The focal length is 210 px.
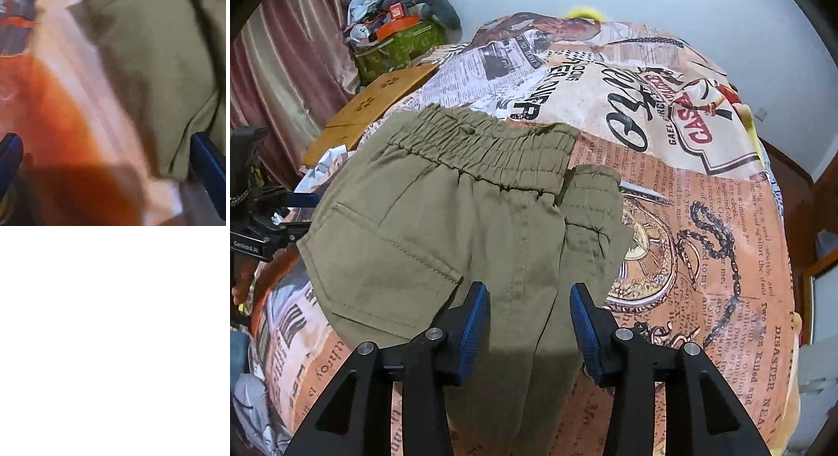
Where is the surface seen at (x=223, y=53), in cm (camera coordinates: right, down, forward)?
(7.4, -3.6, 12.4)

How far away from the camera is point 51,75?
17.5cm

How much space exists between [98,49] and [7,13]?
6.09 inches

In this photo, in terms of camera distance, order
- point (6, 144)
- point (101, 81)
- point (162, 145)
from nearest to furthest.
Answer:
point (6, 144), point (162, 145), point (101, 81)

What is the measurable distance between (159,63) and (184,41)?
0.083 feet

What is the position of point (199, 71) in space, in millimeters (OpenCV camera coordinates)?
(56, -25, 128)

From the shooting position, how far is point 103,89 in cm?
15.9

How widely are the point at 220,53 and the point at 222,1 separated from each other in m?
0.044

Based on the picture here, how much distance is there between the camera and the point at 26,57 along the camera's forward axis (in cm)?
19.4

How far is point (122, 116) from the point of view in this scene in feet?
0.486

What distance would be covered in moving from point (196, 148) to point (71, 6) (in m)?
0.181

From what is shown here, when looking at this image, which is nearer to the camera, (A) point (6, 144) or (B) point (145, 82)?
(A) point (6, 144)

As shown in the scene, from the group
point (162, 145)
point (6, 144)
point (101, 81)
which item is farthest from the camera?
point (101, 81)

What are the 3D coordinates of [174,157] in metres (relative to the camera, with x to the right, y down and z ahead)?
(0.035, 0.026, 0.117)

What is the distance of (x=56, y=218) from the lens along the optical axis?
5.21 inches

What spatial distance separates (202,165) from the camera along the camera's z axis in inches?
3.91

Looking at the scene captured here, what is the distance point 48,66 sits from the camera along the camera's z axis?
0.579 feet

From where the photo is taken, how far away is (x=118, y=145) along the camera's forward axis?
14.3 cm

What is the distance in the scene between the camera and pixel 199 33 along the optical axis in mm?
134

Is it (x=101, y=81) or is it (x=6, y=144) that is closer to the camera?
(x=6, y=144)

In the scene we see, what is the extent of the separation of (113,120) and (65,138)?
38 millimetres

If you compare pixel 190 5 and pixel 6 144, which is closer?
pixel 6 144

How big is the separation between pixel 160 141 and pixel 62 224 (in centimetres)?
8.5
